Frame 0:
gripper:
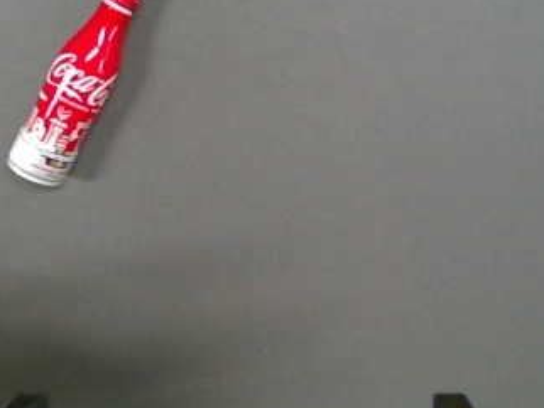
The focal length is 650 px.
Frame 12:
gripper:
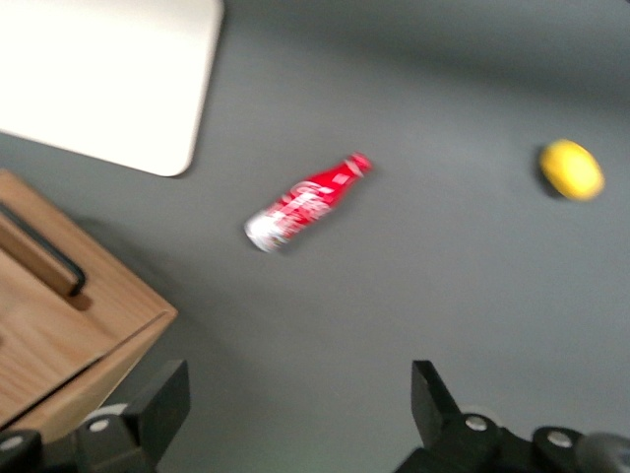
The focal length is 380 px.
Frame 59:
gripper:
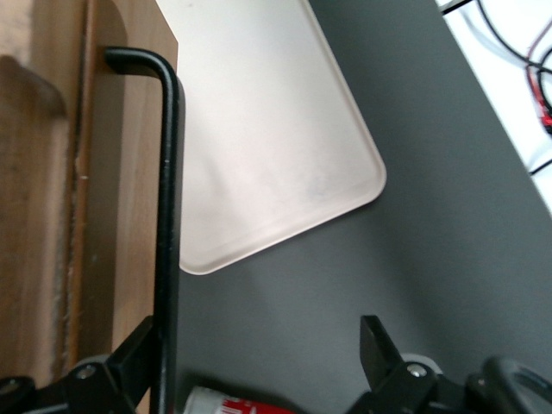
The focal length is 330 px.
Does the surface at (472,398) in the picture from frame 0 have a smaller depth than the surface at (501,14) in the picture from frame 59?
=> No
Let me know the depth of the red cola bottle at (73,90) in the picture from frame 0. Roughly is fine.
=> 570 millimetres
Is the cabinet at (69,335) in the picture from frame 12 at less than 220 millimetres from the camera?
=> No
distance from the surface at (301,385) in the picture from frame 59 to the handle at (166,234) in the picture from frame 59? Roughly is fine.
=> 340 millimetres
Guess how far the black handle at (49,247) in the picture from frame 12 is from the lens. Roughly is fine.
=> 474 millimetres
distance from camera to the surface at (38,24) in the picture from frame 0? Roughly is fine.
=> 583 millimetres
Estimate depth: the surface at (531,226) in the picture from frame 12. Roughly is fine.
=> 558 millimetres
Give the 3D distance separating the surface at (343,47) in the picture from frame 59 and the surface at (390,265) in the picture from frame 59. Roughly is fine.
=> 273 millimetres
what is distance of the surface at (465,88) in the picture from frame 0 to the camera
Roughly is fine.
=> 612 millimetres
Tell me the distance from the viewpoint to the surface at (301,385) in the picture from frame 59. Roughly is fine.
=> 397 millimetres
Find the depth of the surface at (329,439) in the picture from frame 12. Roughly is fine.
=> 638 millimetres
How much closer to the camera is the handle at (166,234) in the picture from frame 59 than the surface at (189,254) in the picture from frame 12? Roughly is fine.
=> 454 millimetres
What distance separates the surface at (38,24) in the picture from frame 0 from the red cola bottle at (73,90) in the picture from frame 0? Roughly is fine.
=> 74 millimetres
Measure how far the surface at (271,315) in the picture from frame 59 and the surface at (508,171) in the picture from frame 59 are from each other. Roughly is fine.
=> 339 millimetres
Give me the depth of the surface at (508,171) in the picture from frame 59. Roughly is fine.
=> 403 millimetres
